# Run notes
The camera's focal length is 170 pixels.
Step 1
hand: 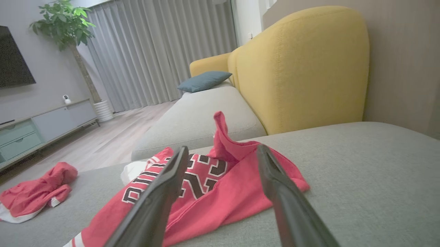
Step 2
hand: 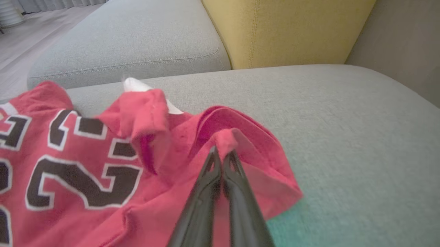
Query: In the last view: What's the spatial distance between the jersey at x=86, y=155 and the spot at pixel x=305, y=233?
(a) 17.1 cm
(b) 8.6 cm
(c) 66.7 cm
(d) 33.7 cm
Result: a
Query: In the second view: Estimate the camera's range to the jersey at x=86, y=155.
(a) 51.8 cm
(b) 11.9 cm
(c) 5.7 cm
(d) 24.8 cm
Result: b
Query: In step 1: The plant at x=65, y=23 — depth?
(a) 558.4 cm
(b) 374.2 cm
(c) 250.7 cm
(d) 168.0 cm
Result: c
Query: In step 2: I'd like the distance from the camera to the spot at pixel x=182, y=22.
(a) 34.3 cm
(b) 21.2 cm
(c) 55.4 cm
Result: c
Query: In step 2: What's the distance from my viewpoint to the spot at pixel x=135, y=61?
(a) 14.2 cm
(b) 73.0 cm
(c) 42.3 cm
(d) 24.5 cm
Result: c
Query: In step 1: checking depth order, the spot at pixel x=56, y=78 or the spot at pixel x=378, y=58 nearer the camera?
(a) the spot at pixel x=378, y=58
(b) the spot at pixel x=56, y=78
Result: a
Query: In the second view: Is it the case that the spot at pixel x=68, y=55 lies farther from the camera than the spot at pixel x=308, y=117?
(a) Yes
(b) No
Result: a
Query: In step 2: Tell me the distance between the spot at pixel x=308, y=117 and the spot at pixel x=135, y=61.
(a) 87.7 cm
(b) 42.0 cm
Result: b
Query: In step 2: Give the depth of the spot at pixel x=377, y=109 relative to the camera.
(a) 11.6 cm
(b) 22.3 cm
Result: b
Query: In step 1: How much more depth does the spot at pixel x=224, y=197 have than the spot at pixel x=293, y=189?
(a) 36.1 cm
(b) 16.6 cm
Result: b
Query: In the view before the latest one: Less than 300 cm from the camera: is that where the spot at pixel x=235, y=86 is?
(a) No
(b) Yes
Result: b
